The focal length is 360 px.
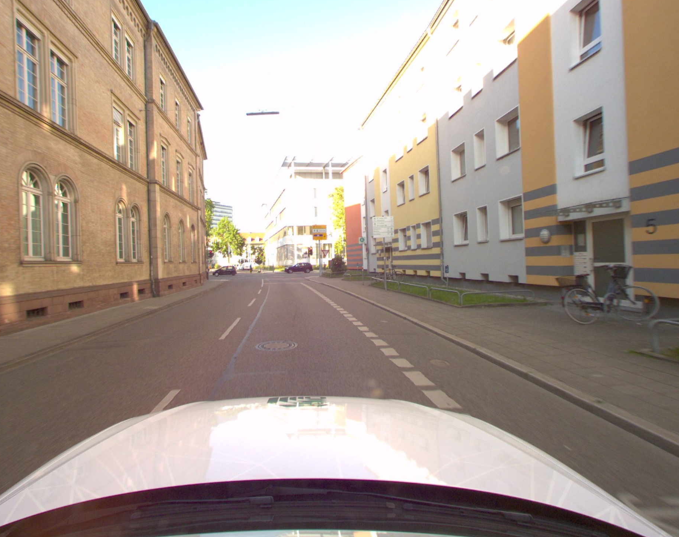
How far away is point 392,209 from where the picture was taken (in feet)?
78.5

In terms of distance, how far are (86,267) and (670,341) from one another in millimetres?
14758

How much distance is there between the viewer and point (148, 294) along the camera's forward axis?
16.7 meters

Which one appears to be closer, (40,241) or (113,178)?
(40,241)

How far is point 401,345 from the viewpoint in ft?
22.0

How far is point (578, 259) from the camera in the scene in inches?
418

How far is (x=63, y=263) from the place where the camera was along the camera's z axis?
10204mm

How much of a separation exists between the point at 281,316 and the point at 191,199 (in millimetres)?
19240

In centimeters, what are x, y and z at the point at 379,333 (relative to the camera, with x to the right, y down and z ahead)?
(78, 134, 775)

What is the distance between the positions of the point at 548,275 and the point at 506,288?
7.36ft

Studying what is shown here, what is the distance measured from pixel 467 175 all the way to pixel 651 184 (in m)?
7.44

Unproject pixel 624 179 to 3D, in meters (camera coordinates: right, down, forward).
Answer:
(6.12, -1.93, 8.74)

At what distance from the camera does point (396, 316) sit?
10111mm

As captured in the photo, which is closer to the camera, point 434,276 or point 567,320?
point 567,320

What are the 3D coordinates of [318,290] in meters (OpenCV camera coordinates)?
(-1.31, 1.20, 19.88)

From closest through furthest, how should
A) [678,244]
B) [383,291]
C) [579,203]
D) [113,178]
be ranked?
[678,244]
[579,203]
[113,178]
[383,291]

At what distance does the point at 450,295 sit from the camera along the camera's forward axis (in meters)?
12.9

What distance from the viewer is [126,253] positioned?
48.2 feet

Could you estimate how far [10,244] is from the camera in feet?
26.5

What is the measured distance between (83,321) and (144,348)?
509cm

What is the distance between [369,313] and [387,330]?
2794mm

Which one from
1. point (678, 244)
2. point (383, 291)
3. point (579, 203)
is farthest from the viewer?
point (383, 291)
